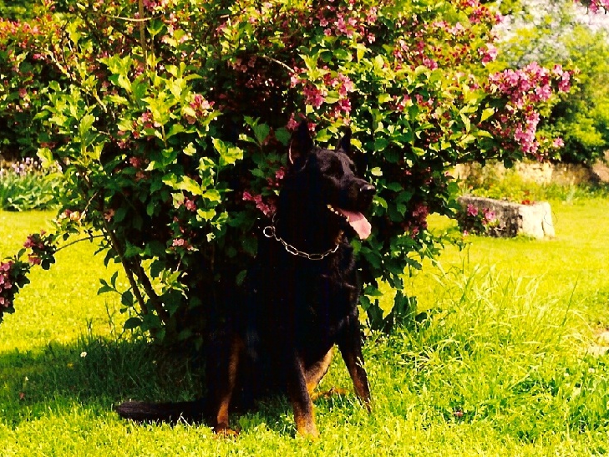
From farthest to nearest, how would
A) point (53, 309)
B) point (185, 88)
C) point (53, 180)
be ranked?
point (53, 180) → point (53, 309) → point (185, 88)

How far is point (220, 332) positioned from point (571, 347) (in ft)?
8.74

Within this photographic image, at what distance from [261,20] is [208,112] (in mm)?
677

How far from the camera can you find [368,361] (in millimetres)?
4808

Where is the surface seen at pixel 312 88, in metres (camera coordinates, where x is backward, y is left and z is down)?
(-4.14, -0.04, -0.80)

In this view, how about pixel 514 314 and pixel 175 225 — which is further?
pixel 514 314

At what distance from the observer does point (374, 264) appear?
4.70 meters

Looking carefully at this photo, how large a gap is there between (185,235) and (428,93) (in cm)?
172

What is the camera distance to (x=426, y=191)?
4.79 m

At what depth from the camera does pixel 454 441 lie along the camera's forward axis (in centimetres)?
391

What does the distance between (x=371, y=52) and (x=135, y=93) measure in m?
1.64

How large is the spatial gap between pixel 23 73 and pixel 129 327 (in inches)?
68.0

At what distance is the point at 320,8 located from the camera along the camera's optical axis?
169 inches

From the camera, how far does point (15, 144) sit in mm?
17153

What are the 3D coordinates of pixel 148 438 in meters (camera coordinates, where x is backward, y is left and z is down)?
(-3.99, 0.86, 1.16)

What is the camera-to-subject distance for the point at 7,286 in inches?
182

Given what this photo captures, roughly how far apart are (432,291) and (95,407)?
4323 millimetres

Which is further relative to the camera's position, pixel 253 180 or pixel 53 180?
pixel 53 180

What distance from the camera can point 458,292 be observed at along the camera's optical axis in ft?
21.1

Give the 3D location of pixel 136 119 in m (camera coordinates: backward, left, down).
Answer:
(-4.10, 0.95, -0.61)

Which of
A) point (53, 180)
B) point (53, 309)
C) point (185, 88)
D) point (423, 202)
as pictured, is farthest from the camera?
point (53, 180)

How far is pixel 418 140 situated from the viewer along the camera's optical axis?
462cm
